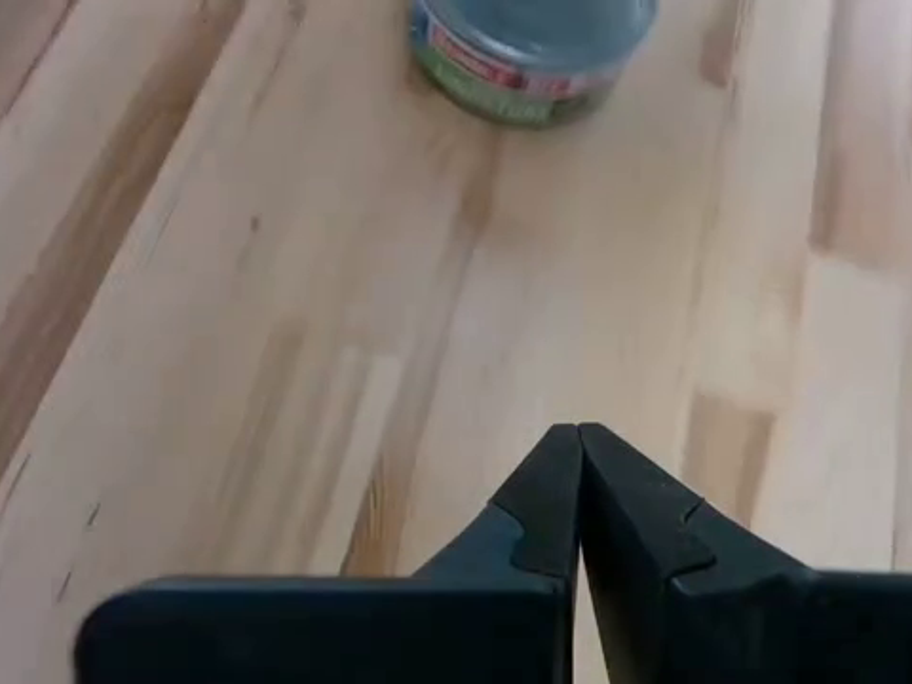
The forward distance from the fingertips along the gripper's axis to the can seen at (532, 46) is 0.115 m.
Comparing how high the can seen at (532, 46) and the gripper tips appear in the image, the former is higher.
